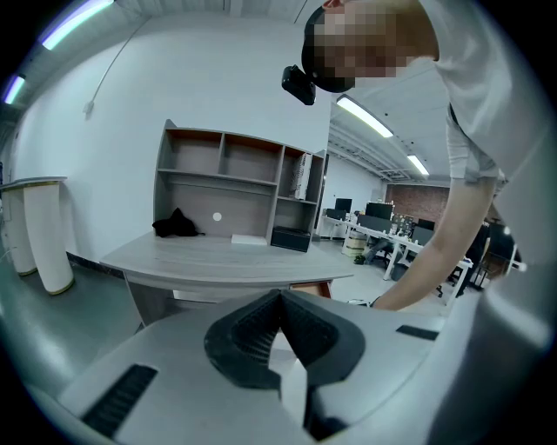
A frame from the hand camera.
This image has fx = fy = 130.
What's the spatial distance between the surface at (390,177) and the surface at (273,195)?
I'd say 18.5 feet.

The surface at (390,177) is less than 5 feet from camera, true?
no

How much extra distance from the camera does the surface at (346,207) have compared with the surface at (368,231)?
2.9 feet more distance.

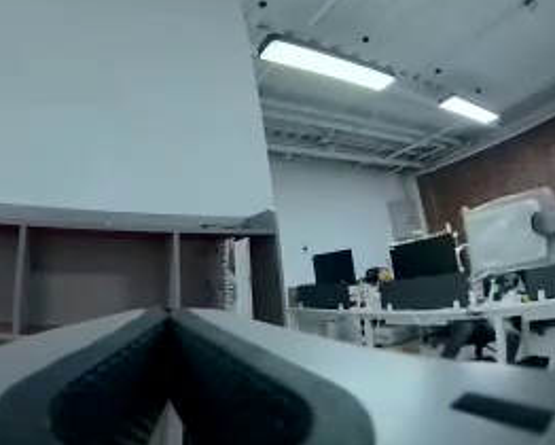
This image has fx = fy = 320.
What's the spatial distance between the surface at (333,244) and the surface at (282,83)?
I'd say 8.3 feet.

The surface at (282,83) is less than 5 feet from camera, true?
no

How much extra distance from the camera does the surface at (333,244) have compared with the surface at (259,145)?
12.3 feet more distance.

